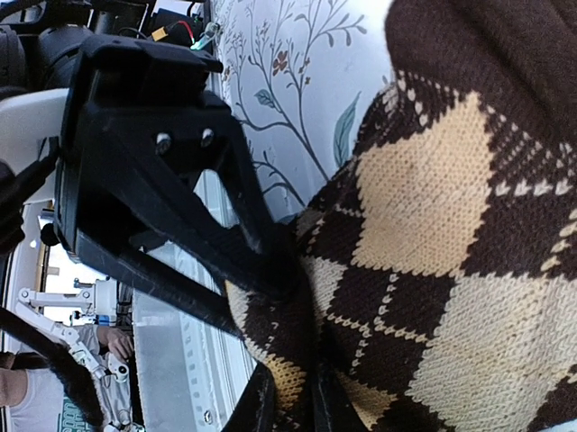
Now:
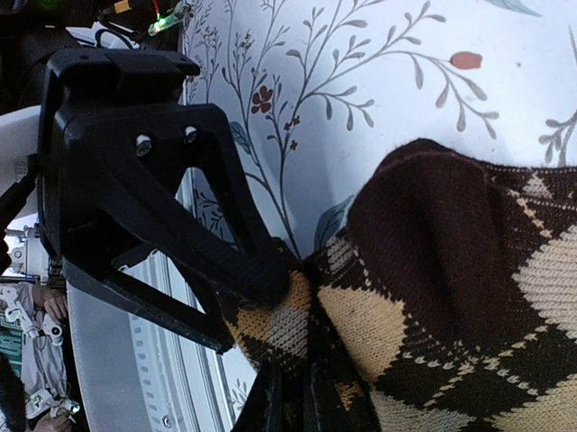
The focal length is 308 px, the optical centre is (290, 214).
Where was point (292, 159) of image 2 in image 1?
[307, 92]
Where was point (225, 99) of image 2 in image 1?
[252, 77]
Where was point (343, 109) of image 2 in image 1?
[341, 33]
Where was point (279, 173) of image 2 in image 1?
[298, 108]
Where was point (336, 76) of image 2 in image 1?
[333, 14]
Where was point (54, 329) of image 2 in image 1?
[121, 368]
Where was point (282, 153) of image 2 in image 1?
[299, 91]
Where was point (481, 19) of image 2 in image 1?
out of view
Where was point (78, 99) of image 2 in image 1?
moved
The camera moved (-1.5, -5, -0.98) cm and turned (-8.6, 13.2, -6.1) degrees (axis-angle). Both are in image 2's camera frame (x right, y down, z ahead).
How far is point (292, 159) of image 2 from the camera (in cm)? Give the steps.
Same point in image 1: (307, 92)
Lens distortion: too large to triangulate
Depth by eye ≈ 12.8 cm
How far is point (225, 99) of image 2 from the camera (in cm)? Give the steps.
Same point in image 1: (252, 77)
Lens distortion: too large to triangulate
Depth by eye ≈ 16.7 cm
